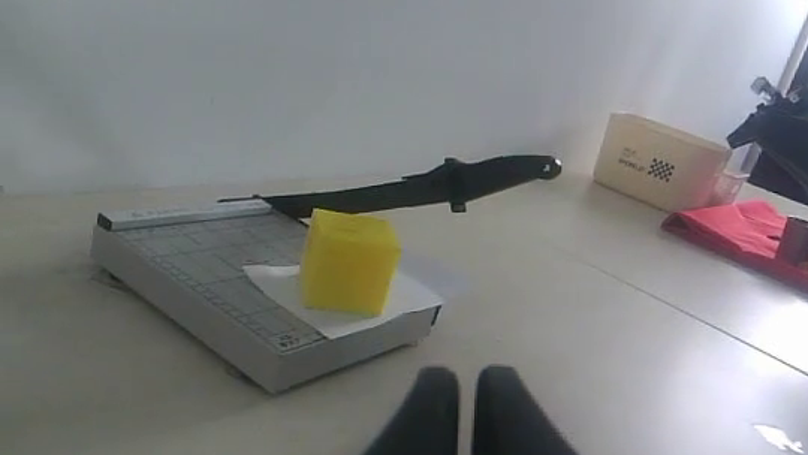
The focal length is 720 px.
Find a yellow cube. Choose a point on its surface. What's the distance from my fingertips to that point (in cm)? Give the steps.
Where the fingertips would meet: at (466, 420), depth ~ 12.1 cm
Yellow cube: at (350, 255), depth ~ 54.5 cm
Ahead = object depth - fingertip depth = 54.5 - 12.1 = 42.4 cm
Right of the fingertips ~ -8.9 cm
Down from the fingertips ~ -2.6 cm
Straight-line distance = sqrt(ahead**2 + right**2 + down**2) = sqrt(42.4**2 + (-8.9)**2 + (-2.6)**2) = 43.4 cm
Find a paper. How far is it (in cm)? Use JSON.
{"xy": [410, 295], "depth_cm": 62.1}
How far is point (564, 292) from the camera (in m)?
0.840
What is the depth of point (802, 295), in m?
1.147
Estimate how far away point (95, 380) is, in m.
0.464
